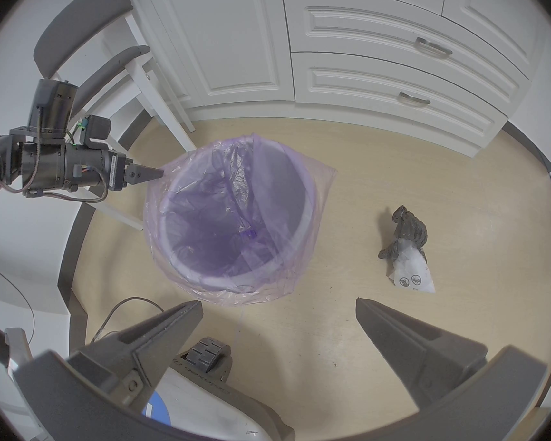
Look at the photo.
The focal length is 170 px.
> How far is the spot at (274, 320) located from the spot at (306, 208)? (in inches)
~12.1 inches
> If you measured straight from the spot at (173, 107) to the spot at (394, 118) with a ruler, what would you get? (in inches)
~37.4 inches
> Please verify whether the lens is less than 60 inches from the spot at (173, 107).
yes
